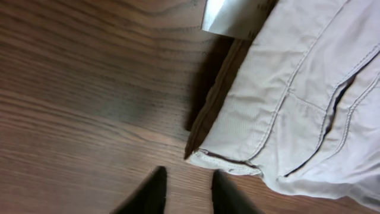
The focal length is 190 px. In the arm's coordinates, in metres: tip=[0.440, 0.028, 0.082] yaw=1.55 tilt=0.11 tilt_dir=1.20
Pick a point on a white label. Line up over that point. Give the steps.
White label: at (228, 14)
Spot straight below the gripper: (180, 97)
Error right in the image ≈ 0.038 m
Error up in the image ≈ 0.069 m
Image right, in the arm's axes = (cos(yaw), sin(yaw)) = (cos(1.55), sin(1.55)) = (0.021, 1.000)
Image up, in the arm's axes = (-sin(yaw), cos(yaw)) = (-1.000, 0.021)
Move = error right × image right + error up × image up = 0.038 × (0.021, 1.000) + 0.069 × (-1.000, 0.021) = (-0.068, 0.039) m
New position = tip + move = (0.440, 0.028) + (-0.068, 0.039) = (0.372, 0.067) m
Distance to move = √((-0.068)² + 0.039²) = 0.078 m
Already lined up (within 0.02 m)? 0.078 ≥ 0.02, so no
